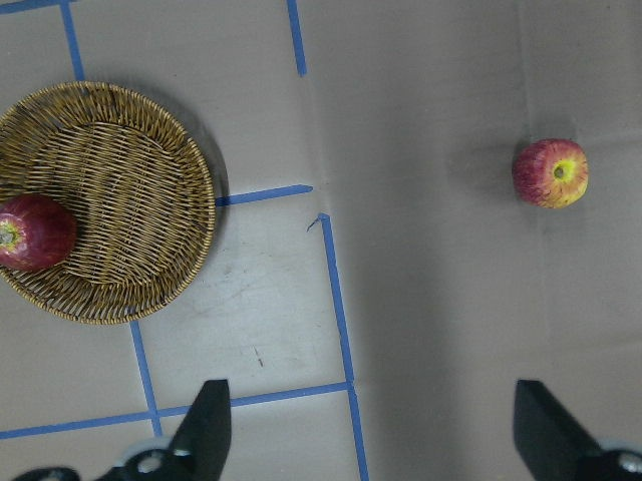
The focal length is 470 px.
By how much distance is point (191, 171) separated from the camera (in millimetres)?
495

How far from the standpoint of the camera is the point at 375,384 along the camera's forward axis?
0.55 meters

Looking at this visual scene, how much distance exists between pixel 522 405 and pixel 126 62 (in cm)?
51.0

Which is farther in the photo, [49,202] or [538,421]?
[49,202]

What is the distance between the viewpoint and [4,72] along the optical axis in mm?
499

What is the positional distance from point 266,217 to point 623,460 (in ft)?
1.46

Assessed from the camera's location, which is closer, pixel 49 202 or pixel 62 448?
pixel 49 202

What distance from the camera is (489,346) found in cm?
54.3

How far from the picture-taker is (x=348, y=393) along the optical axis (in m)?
0.55

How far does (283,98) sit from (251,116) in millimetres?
40

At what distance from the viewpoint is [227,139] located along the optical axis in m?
0.51

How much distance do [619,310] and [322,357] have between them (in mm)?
349

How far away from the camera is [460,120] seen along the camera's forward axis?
508 mm

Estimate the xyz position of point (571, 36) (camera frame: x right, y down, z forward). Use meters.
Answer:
(0.265, -0.221, 0.497)

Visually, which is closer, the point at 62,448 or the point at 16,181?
the point at 16,181

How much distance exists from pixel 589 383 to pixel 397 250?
281 millimetres

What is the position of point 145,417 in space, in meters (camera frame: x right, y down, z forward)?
(-0.211, 0.209, 0.553)

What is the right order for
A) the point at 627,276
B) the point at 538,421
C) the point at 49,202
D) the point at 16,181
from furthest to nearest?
the point at 627,276 > the point at 16,181 > the point at 49,202 > the point at 538,421

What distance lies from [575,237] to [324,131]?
1.009ft

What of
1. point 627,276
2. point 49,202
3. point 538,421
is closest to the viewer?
point 538,421

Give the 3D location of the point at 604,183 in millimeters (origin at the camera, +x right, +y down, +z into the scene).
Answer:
(314, -65, 519)

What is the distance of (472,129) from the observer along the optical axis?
510mm

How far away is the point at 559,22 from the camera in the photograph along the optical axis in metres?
0.49
